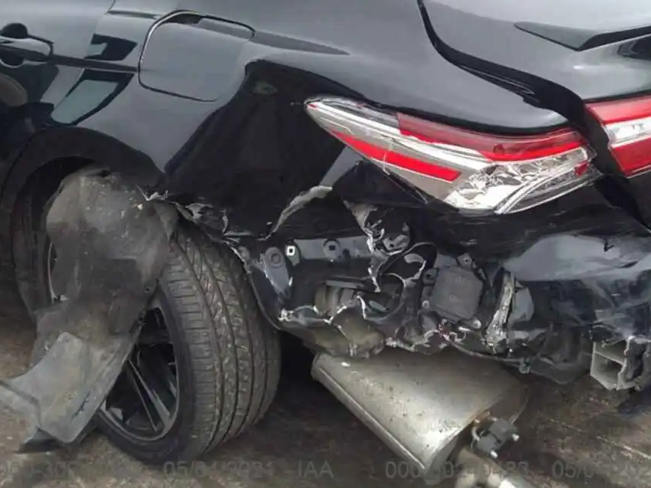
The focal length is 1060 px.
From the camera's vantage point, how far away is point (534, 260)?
7.04ft

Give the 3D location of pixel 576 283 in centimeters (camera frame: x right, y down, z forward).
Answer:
(51, 8, 213)

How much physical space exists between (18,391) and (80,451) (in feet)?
0.98

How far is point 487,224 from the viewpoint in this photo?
83.5 inches

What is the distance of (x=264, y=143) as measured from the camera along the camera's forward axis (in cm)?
233

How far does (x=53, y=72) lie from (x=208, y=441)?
101 centimetres

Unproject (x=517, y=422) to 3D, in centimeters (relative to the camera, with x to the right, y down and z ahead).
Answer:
(53, 49, 293)

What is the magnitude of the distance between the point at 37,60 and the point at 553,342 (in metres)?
1.46

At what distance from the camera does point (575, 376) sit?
2299 millimetres

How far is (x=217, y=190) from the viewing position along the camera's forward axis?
244 cm

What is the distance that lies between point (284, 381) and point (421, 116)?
137cm

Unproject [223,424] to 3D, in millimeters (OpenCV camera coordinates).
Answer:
(-255, 453, 2722)

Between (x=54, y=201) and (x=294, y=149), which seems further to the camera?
(x=54, y=201)

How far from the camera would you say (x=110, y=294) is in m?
2.69

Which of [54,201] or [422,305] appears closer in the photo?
[422,305]

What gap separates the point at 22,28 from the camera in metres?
2.75

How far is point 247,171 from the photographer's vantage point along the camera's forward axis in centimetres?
238

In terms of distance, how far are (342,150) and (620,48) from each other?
608 millimetres

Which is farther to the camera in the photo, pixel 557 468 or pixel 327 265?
pixel 557 468

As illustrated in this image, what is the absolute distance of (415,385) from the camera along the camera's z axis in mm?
2466

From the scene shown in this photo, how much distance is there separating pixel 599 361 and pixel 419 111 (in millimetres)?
658
